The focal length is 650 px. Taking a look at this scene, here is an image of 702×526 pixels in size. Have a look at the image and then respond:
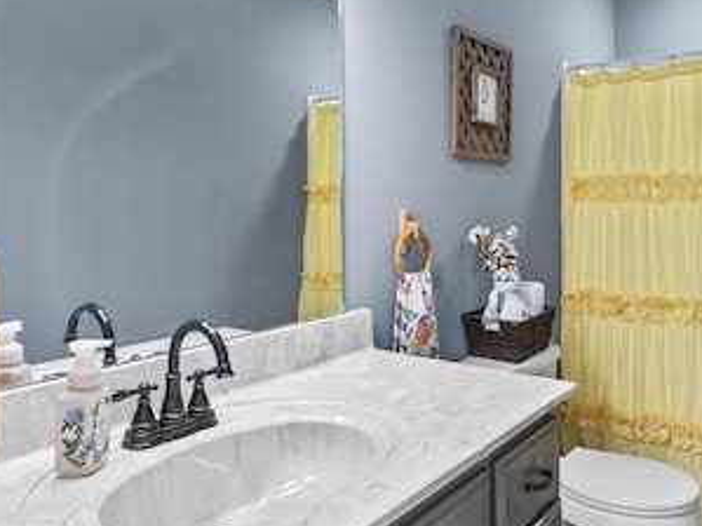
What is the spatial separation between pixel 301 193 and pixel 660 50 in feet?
8.26

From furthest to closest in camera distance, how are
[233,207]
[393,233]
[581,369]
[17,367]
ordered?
[581,369], [393,233], [233,207], [17,367]

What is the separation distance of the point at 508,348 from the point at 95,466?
4.46ft

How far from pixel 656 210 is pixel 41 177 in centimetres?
198

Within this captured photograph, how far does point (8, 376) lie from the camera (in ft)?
3.60

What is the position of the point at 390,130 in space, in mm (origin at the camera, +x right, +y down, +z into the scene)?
(122, -379, 1825)

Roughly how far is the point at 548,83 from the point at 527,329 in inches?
44.3

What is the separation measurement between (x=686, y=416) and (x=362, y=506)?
184 centimetres

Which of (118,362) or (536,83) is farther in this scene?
(536,83)

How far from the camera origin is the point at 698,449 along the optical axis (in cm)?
221

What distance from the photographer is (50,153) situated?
3.69ft

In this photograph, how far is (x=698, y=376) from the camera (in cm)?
219

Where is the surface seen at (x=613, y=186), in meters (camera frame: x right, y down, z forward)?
(1.01, -0.29, 2.36)

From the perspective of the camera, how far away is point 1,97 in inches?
41.8

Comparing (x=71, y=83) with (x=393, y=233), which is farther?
(x=393, y=233)

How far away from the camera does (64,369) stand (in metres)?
1.16

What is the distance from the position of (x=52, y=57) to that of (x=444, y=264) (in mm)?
1286

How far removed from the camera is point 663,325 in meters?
2.27

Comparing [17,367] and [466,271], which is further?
[466,271]

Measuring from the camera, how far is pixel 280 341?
59.4 inches

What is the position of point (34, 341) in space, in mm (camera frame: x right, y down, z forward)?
(-496, 120, 1143)

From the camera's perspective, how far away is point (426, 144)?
1.96 metres

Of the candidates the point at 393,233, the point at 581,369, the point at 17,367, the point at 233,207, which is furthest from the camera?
the point at 581,369
